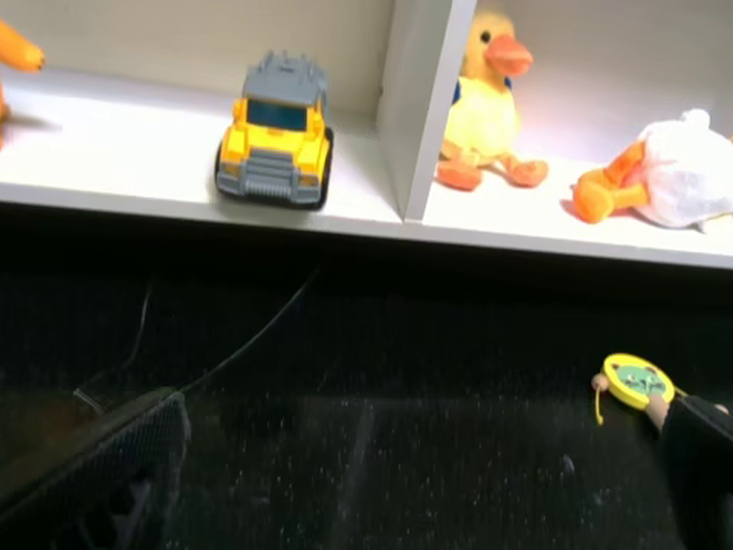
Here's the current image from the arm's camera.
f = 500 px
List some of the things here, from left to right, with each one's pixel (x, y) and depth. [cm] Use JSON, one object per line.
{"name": "yellow toy truck", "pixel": [277, 148], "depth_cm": 25.9}
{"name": "yellow plush duck", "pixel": [483, 119], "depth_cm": 36.1}

